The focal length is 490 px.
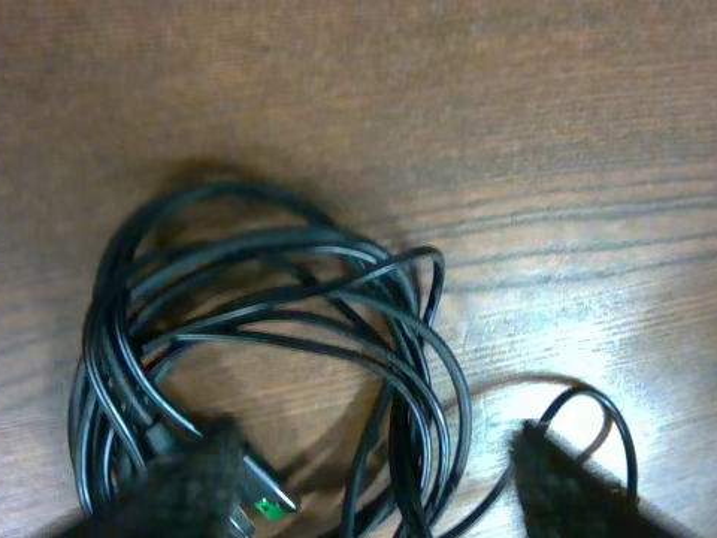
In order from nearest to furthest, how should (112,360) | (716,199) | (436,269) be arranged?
(112,360), (436,269), (716,199)

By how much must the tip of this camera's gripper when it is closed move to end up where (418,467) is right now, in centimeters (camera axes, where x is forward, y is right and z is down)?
(6.0, 1.5, 3.0)

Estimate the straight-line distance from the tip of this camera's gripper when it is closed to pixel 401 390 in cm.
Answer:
5.6

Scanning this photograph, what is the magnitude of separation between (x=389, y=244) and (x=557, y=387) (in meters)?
0.085

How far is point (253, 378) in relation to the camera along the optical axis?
0.150 metres

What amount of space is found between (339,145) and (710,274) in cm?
15.2

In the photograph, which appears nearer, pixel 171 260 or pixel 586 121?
pixel 171 260

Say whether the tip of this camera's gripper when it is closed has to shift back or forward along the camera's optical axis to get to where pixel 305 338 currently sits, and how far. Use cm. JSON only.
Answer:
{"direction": "forward", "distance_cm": 5.5}

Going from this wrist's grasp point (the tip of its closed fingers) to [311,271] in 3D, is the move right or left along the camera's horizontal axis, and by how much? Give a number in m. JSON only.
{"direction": "left", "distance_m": 0.019}

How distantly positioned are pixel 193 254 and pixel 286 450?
0.069 meters

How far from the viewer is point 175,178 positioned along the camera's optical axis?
0.135 metres

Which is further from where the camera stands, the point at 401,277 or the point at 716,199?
the point at 716,199

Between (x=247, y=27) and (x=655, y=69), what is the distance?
5.30 inches

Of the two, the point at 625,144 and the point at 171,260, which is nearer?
the point at 171,260

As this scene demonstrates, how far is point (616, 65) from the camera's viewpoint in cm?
15.6

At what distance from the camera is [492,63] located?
5.82 inches

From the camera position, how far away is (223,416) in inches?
5.91

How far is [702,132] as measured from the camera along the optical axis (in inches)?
6.60

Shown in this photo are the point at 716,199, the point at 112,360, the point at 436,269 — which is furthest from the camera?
the point at 716,199

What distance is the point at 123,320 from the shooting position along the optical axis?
0.126 m

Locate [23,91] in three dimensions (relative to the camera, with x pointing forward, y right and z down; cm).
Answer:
(12.5, -8.3, -4.4)

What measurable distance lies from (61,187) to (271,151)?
0.179ft

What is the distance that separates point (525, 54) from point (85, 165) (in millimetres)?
131

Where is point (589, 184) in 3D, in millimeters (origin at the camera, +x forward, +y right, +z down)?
(162, 79, -29)

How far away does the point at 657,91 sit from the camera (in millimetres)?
161

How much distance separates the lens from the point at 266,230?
0.454 feet

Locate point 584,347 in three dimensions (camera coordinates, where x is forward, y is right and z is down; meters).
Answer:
(0.173, 0.083, 0.029)
